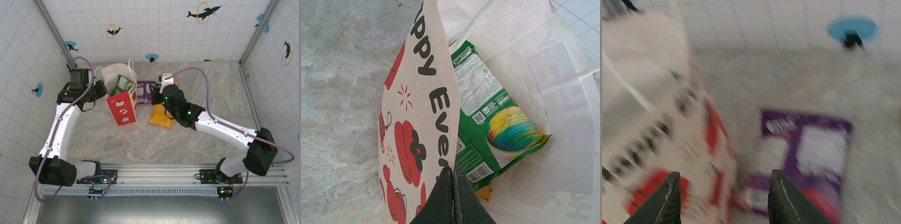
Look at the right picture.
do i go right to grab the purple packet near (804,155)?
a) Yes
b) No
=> a
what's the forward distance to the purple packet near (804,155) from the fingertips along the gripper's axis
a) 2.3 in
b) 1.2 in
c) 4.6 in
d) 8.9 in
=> d
